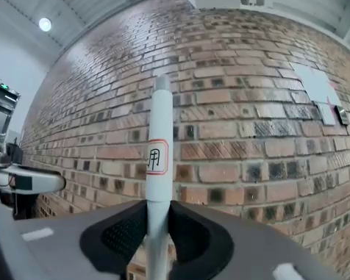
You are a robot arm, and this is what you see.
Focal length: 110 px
Quick one: the surface at (181, 212) or the handle @ (158, 144), which is farther out from the camera? Answer in JSON.
Answer:
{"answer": "handle @ (158, 144)"}
Quick one: the surface at (78, 112) or the surface at (214, 138), which is farther out from the camera? Answer in JSON.
Answer:
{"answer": "surface at (78, 112)"}
Quick one: the surface at (223, 95) or the surface at (78, 113), which is farther out from the camera? Answer in JSON.
Answer:
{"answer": "surface at (78, 113)"}
From the surface at (176, 147), how far is the surface at (78, 113)? Answer in meters. Answer in JSON.
Answer:
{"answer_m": 0.659}
